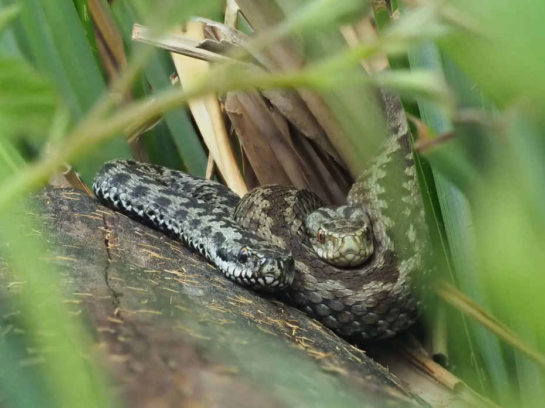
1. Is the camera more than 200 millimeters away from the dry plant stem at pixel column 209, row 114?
Yes
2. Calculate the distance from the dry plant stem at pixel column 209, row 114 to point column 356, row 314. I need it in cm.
10 centimeters
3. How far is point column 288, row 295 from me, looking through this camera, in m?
0.29 meters
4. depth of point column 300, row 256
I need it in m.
0.31 meters
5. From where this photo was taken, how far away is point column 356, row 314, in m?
0.29 meters
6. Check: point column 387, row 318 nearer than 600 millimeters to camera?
Yes
